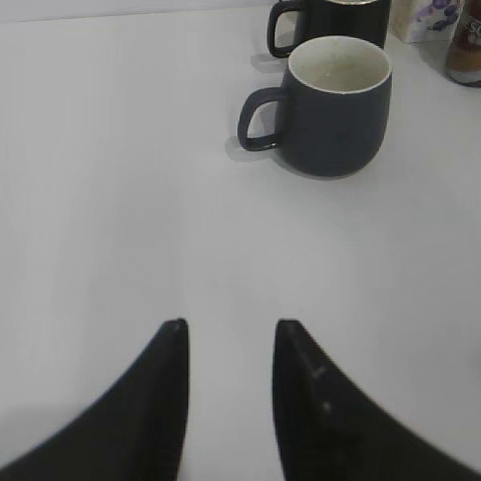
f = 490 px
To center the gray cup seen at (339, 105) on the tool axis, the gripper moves 8 cm to the right and 3 cm up.
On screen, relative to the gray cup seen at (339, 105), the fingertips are lower.
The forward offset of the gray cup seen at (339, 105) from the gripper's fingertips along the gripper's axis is 27 cm.
